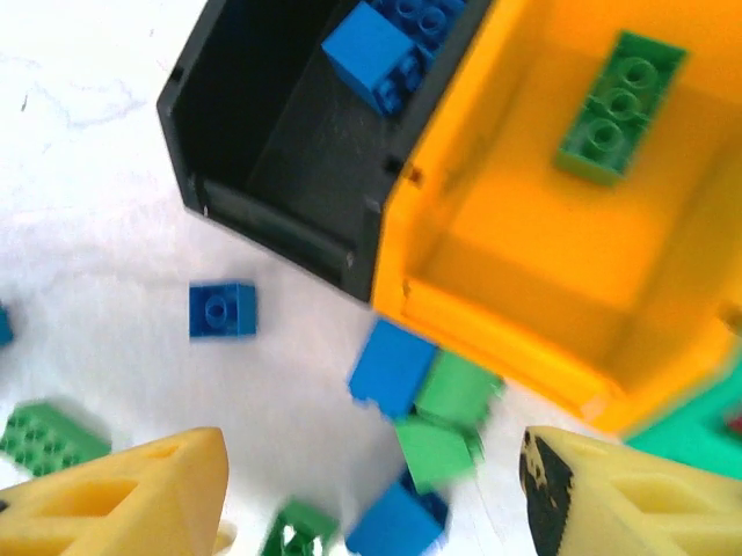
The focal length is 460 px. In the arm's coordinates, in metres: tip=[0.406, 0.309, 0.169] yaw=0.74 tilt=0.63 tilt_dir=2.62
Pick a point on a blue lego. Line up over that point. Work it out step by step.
Blue lego: pixel (395, 361)
Going straight down, the gripper lands at: (429, 391)
Error right in the image ≈ -0.016 m
Error up in the image ≈ 0.013 m
Image right, in the arm's axes = (cos(yaw), sin(yaw)) = (cos(0.74), sin(0.74)) = (0.738, 0.674)
Image up, in the arm's axes = (-sin(yaw), cos(yaw)) = (-0.674, 0.738)
Move = error right · image right + error up · image up = -0.016 · (0.738, 0.674) + 0.013 · (-0.674, 0.738) = (-0.021, -0.001) m
Target = tip + move = (0.406, 0.309) + (-0.021, -0.001) = (0.385, 0.308) m
Length of the move = √((-0.021)² + (-0.001)²) = 0.021 m
Lined up to begin with (within 0.02 m)? 0.021 ≥ 0.02, so no
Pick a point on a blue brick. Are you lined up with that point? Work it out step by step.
Blue brick: pixel (223, 307)
Going straight down, the gripper lands at: (429, 391)
Error right in the image ≈ -0.117 m
Error up in the image ≈ 0.043 m
Image right, in the arm's axes = (cos(yaw), sin(yaw)) = (cos(0.74), sin(0.74)) = (0.738, 0.674)
Image up, in the arm's axes = (-sin(yaw), cos(yaw)) = (-0.674, 0.738)
Move = error right · image right + error up · image up = -0.117 · (0.738, 0.674) + 0.043 · (-0.674, 0.738) = (-0.115, -0.047) m
Target = tip + move = (0.406, 0.309) + (-0.115, -0.047) = (0.291, 0.262) m
Length of the move = √((-0.115)² + (-0.047)²) = 0.124 m
Lined up (within 0.02 m)? 0.124 ≥ 0.02, so no
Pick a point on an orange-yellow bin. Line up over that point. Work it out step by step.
Orange-yellow bin: pixel (586, 290)
Going straight down, the gripper lands at: (429, 391)
Error right in the image ≈ 0.075 m
Error up in the image ≈ 0.047 m
Image right, in the arm's axes = (cos(yaw), sin(yaw)) = (cos(0.74), sin(0.74)) = (0.738, 0.674)
Image up, in the arm's axes = (-sin(yaw), cos(yaw)) = (-0.674, 0.738)
Move = error right · image right + error up · image up = 0.075 · (0.738, 0.674) + 0.047 · (-0.674, 0.738) = (0.024, 0.085) m
Target = tip + move = (0.406, 0.309) + (0.024, 0.085) = (0.430, 0.394) m
Length of the move = √(0.024² + 0.085²) = 0.088 m
Lined up to begin with (within 0.02 m)? 0.088 ≥ 0.02, so no
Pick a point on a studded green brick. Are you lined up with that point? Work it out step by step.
Studded green brick: pixel (42, 439)
Going straight down, the gripper lands at: (429, 391)
Error right in the image ≈ -0.238 m
Error up in the image ≈ -0.035 m
Image right, in the arm's axes = (cos(yaw), sin(yaw)) = (cos(0.74), sin(0.74)) = (0.738, 0.674)
Image up, in the arm's axes = (-sin(yaw), cos(yaw)) = (-0.674, 0.738)
Move = error right · image right + error up · image up = -0.238 · (0.738, 0.674) + (-0.035) · (-0.674, 0.738) = (-0.152, -0.186) m
Target = tip + move = (0.406, 0.309) + (-0.152, -0.186) = (0.254, 0.123) m
Length of the move = √((-0.152)² + (-0.186)²) = 0.240 m
Lined up (within 0.02 m)? 0.240 ≥ 0.02, so no
